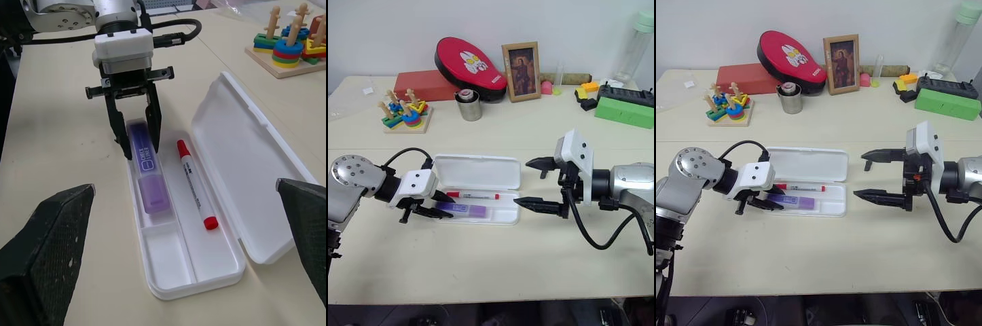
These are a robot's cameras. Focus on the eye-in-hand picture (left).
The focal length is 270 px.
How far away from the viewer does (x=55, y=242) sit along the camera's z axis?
2.66 inches

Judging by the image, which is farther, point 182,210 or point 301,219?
point 182,210

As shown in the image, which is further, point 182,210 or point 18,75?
point 18,75

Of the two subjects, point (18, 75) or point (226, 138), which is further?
point (18, 75)

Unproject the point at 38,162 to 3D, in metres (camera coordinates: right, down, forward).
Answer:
(-0.159, 0.000, 0.342)

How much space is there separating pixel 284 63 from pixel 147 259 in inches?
16.83

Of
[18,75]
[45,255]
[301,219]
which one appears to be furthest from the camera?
[18,75]

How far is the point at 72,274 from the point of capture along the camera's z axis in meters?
0.077

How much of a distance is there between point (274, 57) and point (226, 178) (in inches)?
12.70

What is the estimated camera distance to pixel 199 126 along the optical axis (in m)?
0.350

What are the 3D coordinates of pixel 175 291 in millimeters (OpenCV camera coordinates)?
(11, 111, 230)

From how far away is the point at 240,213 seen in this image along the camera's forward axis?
0.878ft

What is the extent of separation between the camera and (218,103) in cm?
30.4

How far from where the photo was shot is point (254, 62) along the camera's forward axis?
53.1cm

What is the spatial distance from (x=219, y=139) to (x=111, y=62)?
14.0 centimetres

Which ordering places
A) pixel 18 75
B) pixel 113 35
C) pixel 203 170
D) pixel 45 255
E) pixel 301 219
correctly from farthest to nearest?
pixel 18 75 > pixel 203 170 > pixel 113 35 > pixel 301 219 > pixel 45 255

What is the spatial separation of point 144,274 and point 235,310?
0.273 ft

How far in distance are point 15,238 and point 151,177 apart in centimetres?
22.6

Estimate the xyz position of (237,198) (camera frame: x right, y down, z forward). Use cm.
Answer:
(7.5, 3.6, 27.1)

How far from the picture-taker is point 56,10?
286mm

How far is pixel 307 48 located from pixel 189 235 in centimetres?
42.7

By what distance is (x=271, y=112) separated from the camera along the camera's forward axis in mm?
419

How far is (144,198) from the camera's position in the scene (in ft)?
0.917
